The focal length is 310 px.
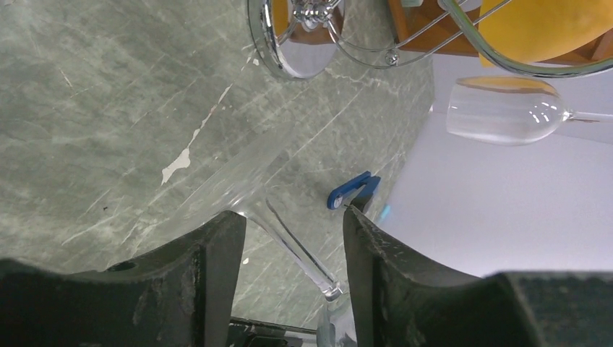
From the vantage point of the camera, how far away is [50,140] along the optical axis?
198 mm

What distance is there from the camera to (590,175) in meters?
0.72

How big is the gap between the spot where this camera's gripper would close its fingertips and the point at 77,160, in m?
0.17

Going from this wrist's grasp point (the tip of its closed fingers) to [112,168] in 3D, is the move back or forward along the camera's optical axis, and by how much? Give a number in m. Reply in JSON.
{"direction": "forward", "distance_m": 0.085}

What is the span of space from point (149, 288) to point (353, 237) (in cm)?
7.3

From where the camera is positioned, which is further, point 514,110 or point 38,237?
point 514,110

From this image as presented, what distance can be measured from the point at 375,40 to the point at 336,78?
0.13 m

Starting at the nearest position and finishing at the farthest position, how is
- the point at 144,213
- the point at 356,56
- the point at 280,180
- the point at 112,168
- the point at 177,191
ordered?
1. the point at 112,168
2. the point at 144,213
3. the point at 177,191
4. the point at 280,180
5. the point at 356,56

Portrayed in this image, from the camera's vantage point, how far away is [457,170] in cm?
84.5

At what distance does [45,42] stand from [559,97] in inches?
15.74

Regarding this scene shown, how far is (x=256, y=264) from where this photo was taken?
426 mm

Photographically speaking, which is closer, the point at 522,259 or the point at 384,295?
the point at 384,295

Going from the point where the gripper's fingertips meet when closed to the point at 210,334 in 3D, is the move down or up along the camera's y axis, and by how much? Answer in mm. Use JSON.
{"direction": "down", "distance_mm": 33}

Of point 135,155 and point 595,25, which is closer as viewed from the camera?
point 135,155

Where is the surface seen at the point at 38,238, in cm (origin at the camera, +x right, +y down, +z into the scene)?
(-18.1, 4.3, 20.9)

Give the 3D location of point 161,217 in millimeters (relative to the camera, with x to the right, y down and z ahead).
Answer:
(-131, 38, 282)

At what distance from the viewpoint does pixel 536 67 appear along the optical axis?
9.08 inches

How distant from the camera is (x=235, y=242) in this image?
0.430 feet

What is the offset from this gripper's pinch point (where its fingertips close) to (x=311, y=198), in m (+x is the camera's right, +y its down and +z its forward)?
(0.015, 0.019, 0.342)

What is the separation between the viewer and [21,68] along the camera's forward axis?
0.18 m

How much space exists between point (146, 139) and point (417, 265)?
23.6cm

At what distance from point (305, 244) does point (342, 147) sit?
0.17 meters

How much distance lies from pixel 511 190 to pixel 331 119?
57.1 cm

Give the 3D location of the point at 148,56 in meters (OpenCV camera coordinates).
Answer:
(-0.118, -0.089, 0.232)

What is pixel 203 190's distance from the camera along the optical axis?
1.023 ft

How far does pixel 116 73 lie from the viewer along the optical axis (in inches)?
8.56

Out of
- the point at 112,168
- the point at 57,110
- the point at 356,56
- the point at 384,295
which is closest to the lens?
the point at 384,295
